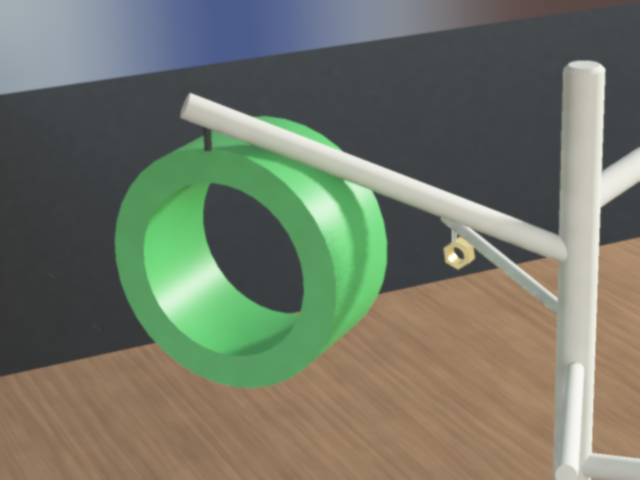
Input: How far do you reckon the surface at x=177, y=179 is from the nut located at x=451, y=256 in metres?
Output: 0.18
Input: Looking at this photo, would you say the surface at x=231, y=107 is nearer to the camera than the nut located at x=451, y=256?
Output: No
Input: closest to cam between the surface at x=437, y=167 and the surface at x=177, y=179?
Output: surface at x=177, y=179
Input: Is the surface at x=121, y=140 located more distant from the camera compared to the surface at x=320, y=269?
Output: Yes
